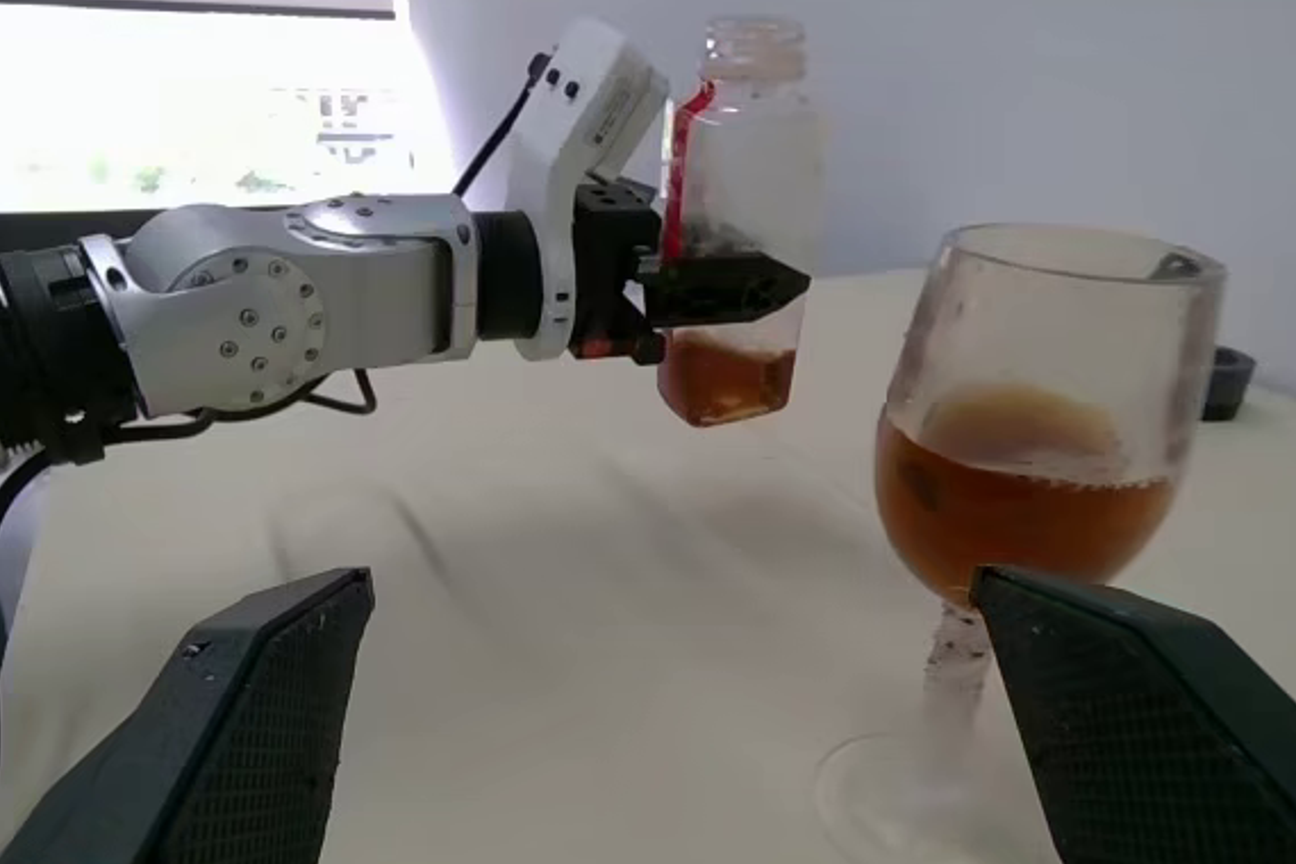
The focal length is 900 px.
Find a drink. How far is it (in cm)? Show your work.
Position in the image: (1008, 476)
Edge pixels: (879, 511), (1124, 471)
Size in the image = sqrt((1124 - 879)^2 + (511 - 471)^2) = 248 px
Actual size: about 5.4 cm
Depth = focal length * actual size / size in the image = 900 * 5.4 / 248 = 19.6 cm
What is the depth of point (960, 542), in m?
0.204
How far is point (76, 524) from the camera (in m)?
0.403
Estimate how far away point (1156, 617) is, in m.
0.076
